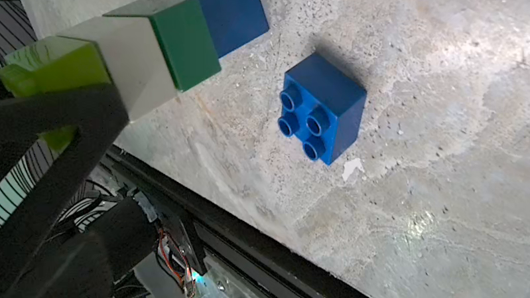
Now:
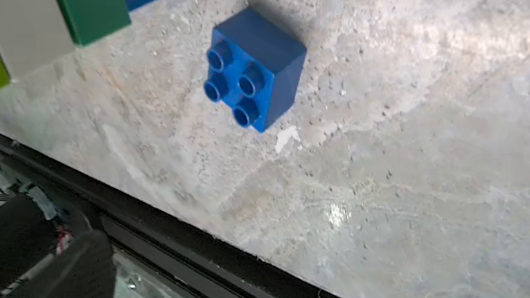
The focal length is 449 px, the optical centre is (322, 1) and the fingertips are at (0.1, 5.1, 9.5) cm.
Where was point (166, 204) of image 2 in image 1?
[249, 217]
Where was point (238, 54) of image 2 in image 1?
[306, 97]
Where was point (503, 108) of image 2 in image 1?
out of view
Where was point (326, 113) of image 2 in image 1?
[386, 150]
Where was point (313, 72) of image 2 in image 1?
[373, 112]
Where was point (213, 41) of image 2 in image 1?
[285, 83]
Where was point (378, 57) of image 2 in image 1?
[430, 104]
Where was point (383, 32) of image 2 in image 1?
[433, 83]
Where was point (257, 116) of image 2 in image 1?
[324, 151]
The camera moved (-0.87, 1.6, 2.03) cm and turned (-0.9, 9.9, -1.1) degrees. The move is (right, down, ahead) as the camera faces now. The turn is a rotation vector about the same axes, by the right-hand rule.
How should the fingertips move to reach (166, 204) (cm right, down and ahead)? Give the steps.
Match in image 1: (249, 217)
Lens distortion: small, but non-square pixels can throw off triangulation
Depth by eye ~ 30.2 cm
Right of the camera ~ -10.6 cm
Down from the camera ~ 12.8 cm
Offset = (right, down, depth) - fingertips = (-10.6, 12.8, 30.2) - (0.1, 5.1, 9.5) = (-10.7, 7.7, 20.7) cm
Between the fingers? no
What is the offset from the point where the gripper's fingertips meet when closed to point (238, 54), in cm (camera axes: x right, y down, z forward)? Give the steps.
Match in image 1: (306, 97)
Lens distortion: small, but non-square pixels can throw off triangulation
Depth by eye ~ 16.6 cm
Right of the camera ~ -3.1 cm
Down from the camera ~ 1.8 cm
Offset = (right, down, depth) - fingertips = (-3.1, 1.8, 16.6) - (0.1, 5.1, 9.5) = (-3.2, -3.3, 7.1) cm
Between the fingers? no
